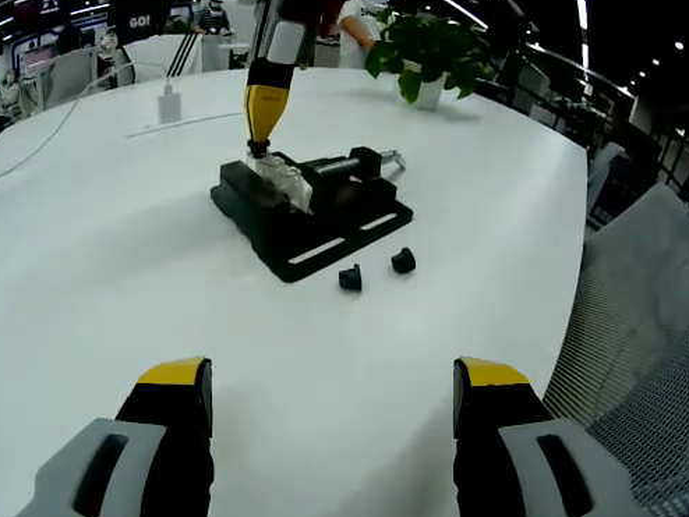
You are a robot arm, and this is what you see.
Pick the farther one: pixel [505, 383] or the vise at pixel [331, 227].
The more distant is the vise at pixel [331, 227].
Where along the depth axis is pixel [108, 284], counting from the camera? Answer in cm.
Its depth is about 16.2 centimeters.
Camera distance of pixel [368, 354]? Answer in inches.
Pixel [368, 354] sits about 6.6 inches away.
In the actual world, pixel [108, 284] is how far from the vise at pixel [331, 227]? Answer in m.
The distance is about 0.183 meters.
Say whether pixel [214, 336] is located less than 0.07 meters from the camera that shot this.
No.
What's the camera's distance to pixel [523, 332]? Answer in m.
Somewhere near 0.198 meters.
